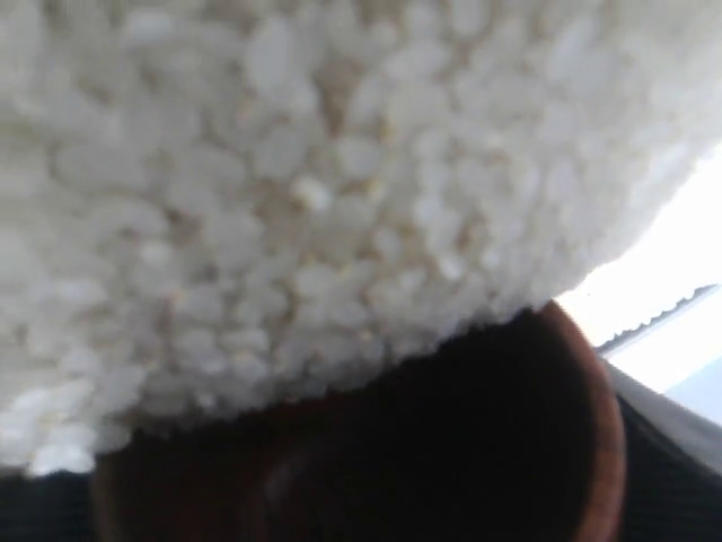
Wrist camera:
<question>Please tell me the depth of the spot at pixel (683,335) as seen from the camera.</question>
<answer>10.9 inches</answer>
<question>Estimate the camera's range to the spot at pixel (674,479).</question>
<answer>2.9 inches</answer>
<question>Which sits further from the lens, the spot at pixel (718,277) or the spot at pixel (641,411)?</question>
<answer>the spot at pixel (718,277)</answer>
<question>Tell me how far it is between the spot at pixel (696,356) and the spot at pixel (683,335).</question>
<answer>2.2 inches</answer>
